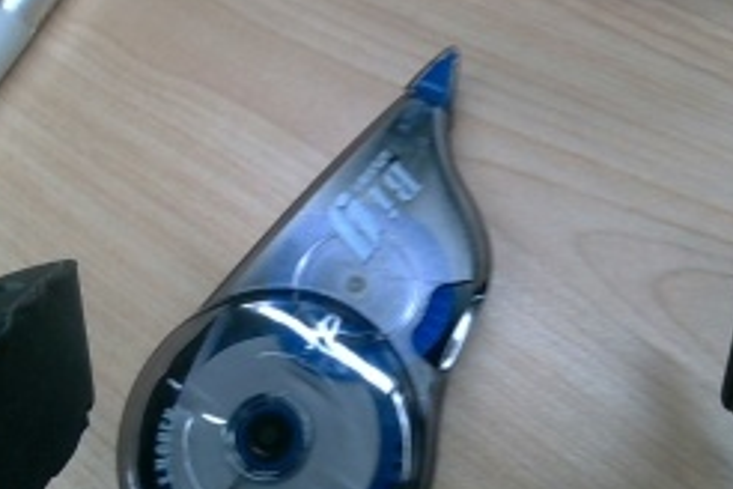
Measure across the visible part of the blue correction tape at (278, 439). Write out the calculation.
Physical span: about 4.2 cm
Edge pixels: (250, 254), (437, 430)
Apparent span = sqrt((437 - 250)^2 + (430 - 254)^2) = 257 px
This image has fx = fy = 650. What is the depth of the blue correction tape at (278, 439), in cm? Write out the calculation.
Distance from the camera = focal length * physical span / apparent span = 650 * 4.2 / 257 = 10.6 cm
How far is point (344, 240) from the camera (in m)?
0.110
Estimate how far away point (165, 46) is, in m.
0.151
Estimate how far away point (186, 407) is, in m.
0.101
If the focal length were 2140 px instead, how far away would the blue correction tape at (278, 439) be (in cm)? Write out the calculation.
Distance from the camera = focal length * physical span / apparent span = 2140 * 4.2 / 257 = 35.0 cm
